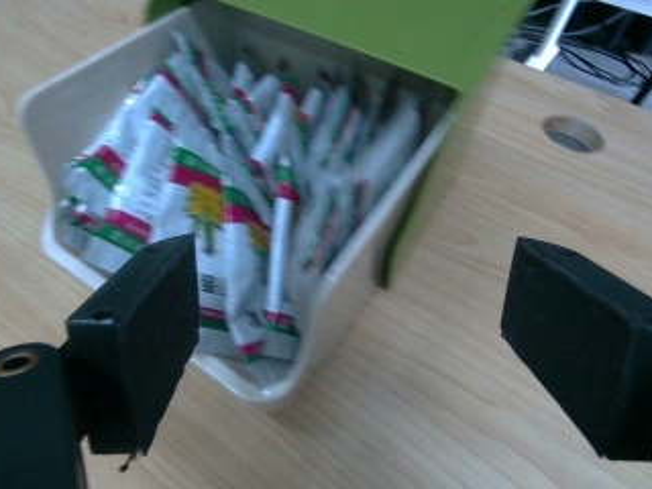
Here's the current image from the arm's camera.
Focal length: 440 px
Input: The sachets @ (223, 192) from the lid @ (386, 31), distance, in inches? Digits only.
Output: 3.7
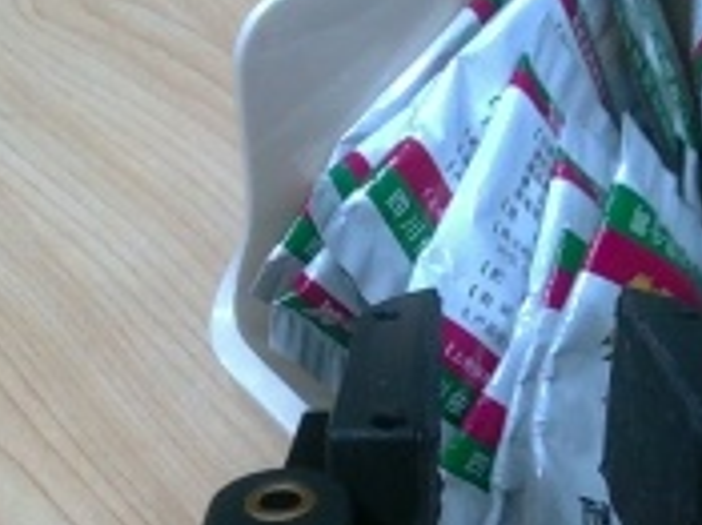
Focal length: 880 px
Input: The white wall @ (371, 6) from point (535, 190), distance, in inches? Digits only.
Output: 1.6
